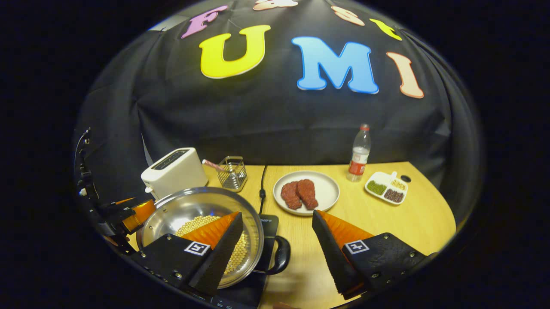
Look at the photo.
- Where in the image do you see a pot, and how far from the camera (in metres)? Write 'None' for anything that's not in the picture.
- (172, 214), 0.222 meters
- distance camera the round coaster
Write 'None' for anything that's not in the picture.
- None
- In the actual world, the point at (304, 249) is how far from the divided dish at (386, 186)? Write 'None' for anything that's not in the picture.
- around 0.363 meters
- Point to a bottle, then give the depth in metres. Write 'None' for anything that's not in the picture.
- (359, 154), 0.396 meters
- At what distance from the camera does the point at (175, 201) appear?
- around 0.241 meters
